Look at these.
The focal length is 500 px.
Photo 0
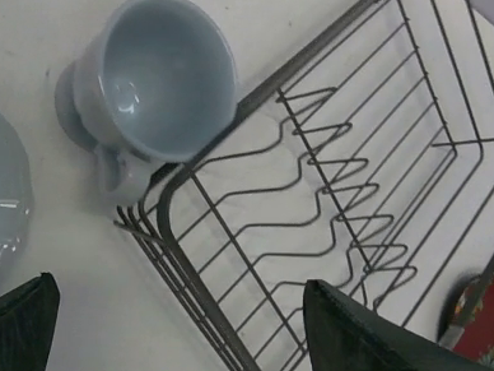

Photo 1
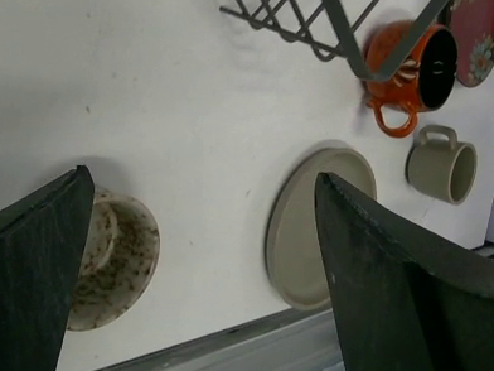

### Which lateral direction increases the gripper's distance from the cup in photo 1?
left

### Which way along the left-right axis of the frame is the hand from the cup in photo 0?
right

